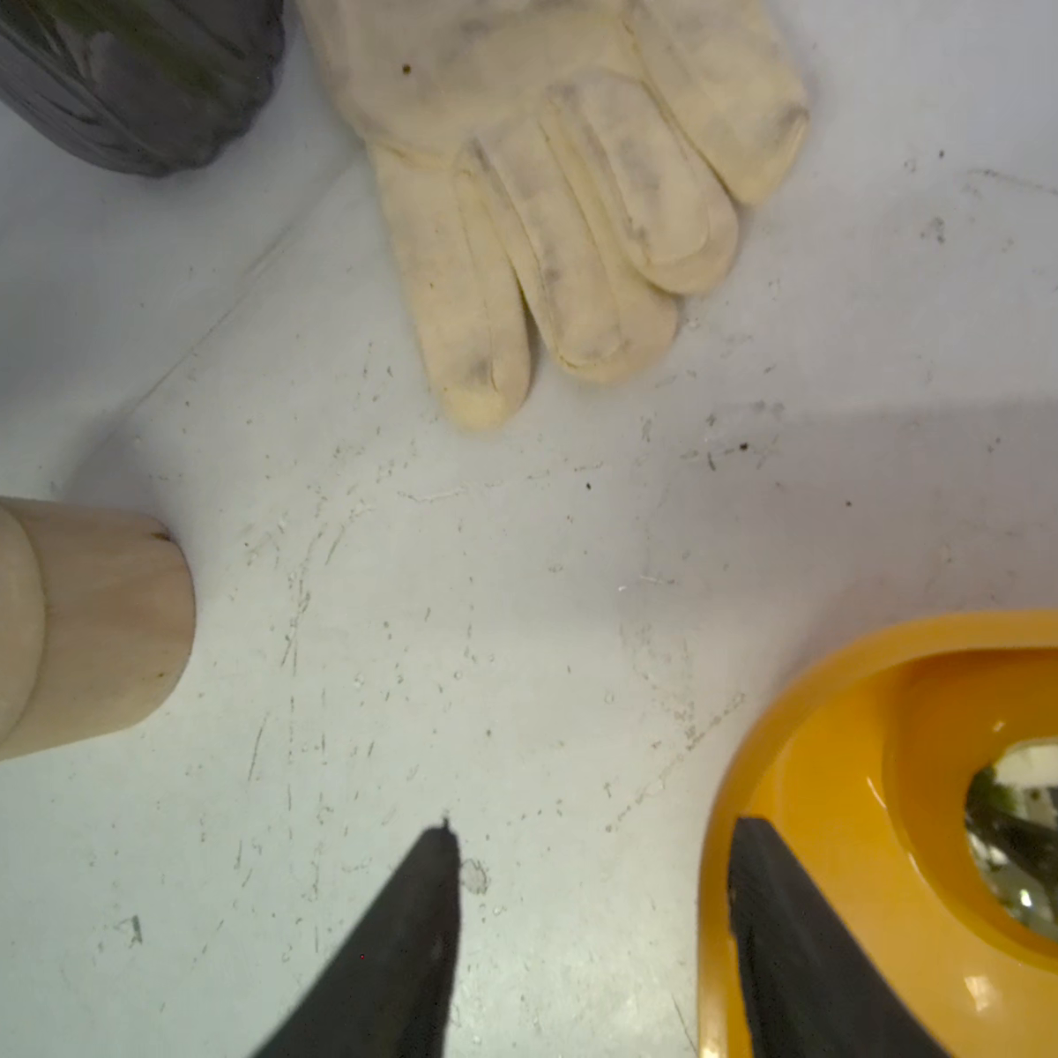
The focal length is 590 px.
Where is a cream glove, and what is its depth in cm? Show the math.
Pixel: (544, 119)
Edges: (385, 217), (795, 73)
Apparent size = √((795 − 385)² + (217 − 73)²) = 435 px
True size ≈ 13.1 cm
Distance from the camera = focal length × true size ÷ apparent size = 590 × 13.1 ÷ 435 = 17.8 cm
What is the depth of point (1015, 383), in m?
0.159
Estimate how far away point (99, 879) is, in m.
0.211
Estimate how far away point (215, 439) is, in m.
0.216
